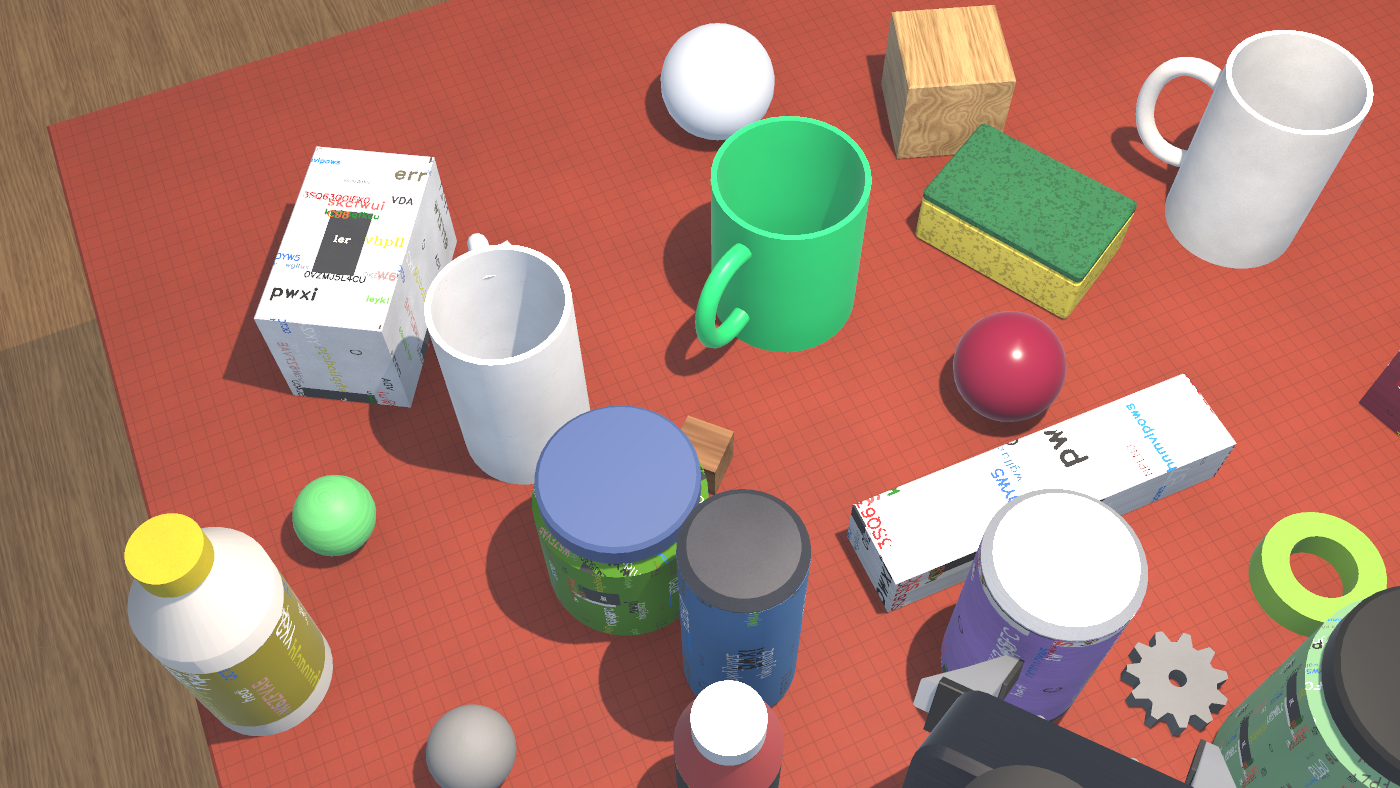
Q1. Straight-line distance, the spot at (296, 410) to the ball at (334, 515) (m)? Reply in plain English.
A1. A straight line from the spot at (296, 410) to the ball at (334, 515) would be 0.097m long.

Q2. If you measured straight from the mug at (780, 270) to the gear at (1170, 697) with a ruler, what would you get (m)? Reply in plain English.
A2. The 3D distance between the mug at (780, 270) and the gear at (1170, 697) comes to 0.271m.

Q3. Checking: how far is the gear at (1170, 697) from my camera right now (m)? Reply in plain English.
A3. The distance between the lens and the gear at (1170, 697) is 0.618m.

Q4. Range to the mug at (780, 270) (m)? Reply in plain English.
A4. The mug at (780, 270) appears at a camera distance of 0.669m.

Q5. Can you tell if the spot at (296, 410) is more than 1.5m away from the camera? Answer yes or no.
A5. No.

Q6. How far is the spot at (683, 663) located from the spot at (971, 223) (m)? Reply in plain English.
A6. The spot at (971, 223) lies at a distance from the spot at (683, 663) of about 0.285m.

